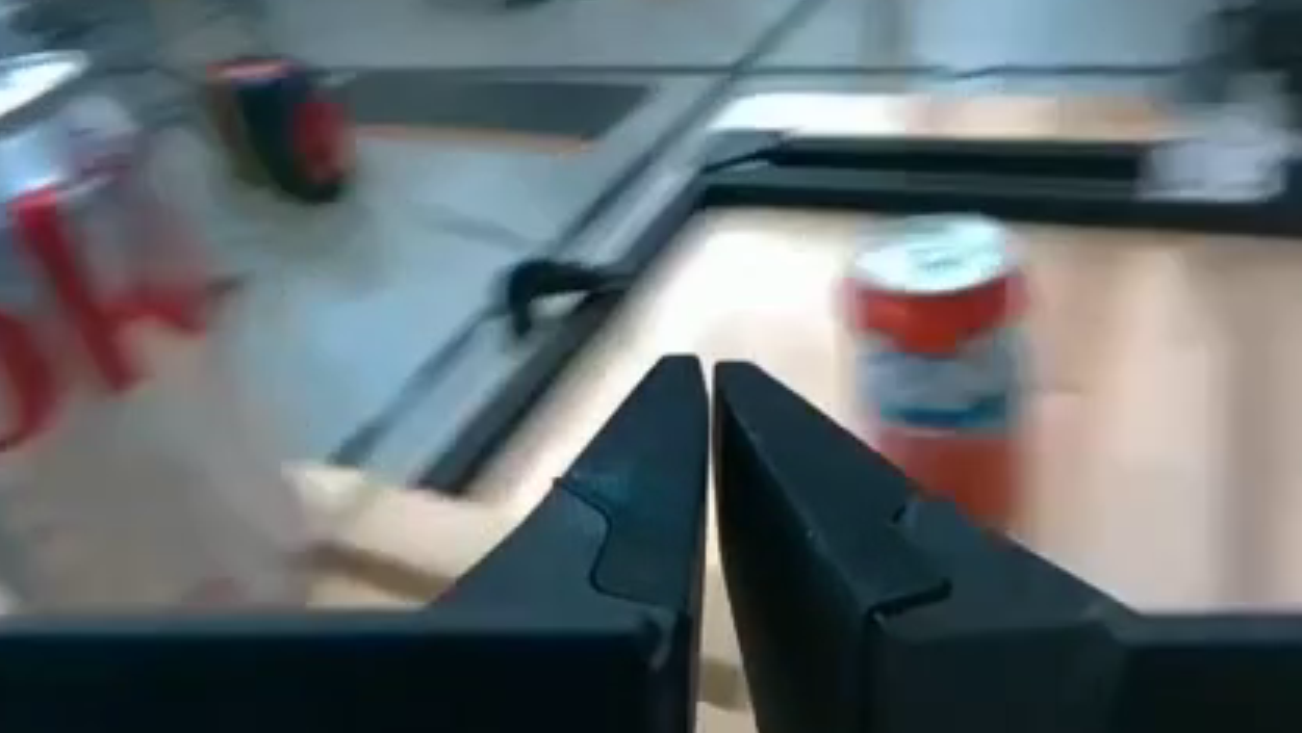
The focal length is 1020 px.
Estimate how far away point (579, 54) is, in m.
3.670
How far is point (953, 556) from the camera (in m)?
0.064
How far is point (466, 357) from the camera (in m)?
2.141
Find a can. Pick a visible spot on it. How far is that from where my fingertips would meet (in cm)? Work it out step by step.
Where the fingertips would meet: at (708, 401), depth ≈ 11.0 cm
Can: at (935, 276), depth ≈ 36.4 cm
Ahead = object depth − fingertip depth = 36.4 − 11.0 = 25.4 cm
Right of the fingertips ≈ 10.5 cm
Down from the fingertips ≈ -0.1 cm
Total distance = √(ahead² + right² + down²) = √(25.4² + 10.5² + (-0.1)²) = 27.5 cm
